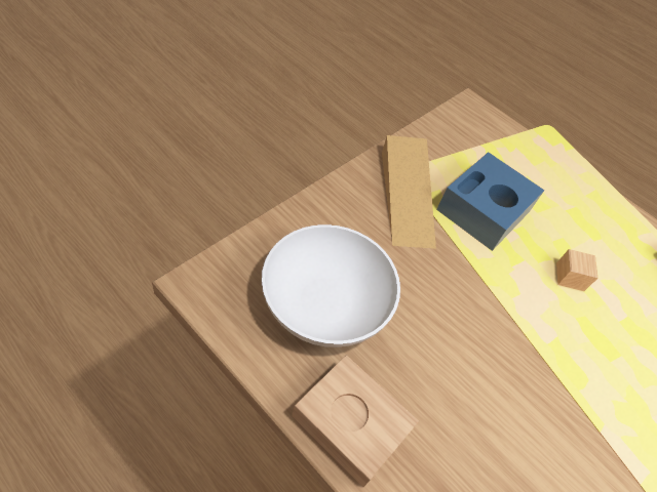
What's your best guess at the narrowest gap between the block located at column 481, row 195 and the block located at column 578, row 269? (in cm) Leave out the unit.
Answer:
6.6
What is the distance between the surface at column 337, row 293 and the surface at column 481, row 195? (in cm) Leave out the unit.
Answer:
21.8
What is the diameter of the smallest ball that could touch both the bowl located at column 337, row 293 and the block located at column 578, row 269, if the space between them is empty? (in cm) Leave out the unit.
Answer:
21.1
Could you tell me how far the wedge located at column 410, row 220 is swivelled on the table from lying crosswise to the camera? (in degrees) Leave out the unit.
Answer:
89
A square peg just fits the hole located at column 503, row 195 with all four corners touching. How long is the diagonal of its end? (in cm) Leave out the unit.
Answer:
3.7
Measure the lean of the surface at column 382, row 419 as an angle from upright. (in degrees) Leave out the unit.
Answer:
90
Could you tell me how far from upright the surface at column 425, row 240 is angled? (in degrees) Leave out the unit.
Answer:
78
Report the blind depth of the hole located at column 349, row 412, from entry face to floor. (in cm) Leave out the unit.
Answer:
0.4
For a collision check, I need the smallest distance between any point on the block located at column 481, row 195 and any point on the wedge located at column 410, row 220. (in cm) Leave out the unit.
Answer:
0.8
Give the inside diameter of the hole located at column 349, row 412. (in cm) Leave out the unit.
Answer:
3.5
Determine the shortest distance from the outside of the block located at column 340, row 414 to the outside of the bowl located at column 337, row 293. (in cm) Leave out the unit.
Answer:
0.8
